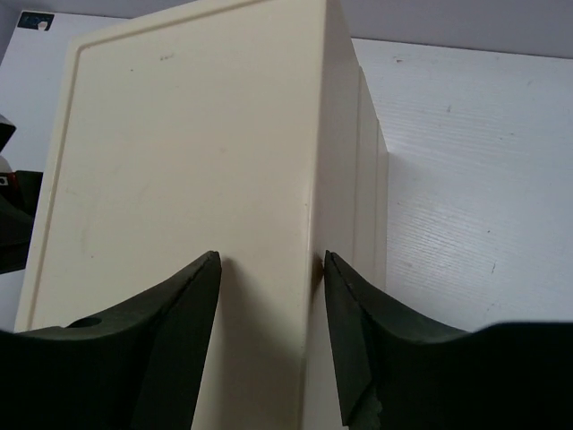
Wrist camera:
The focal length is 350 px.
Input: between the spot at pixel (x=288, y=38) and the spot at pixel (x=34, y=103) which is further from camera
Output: Probably the spot at pixel (x=34, y=103).
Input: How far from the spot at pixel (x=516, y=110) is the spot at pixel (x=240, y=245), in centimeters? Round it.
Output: Around 32cm, point to point.
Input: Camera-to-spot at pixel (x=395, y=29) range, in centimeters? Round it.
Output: Around 37cm.
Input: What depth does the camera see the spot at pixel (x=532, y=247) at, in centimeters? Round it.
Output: Close to 31cm.
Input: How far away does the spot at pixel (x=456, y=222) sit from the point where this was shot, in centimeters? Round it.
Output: Roughly 34cm.
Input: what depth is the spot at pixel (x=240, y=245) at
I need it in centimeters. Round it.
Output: Maybe 15cm.
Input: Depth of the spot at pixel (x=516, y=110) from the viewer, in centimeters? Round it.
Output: Depth: 33cm.
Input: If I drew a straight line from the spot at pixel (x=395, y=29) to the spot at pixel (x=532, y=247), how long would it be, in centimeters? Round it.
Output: Just about 26cm.
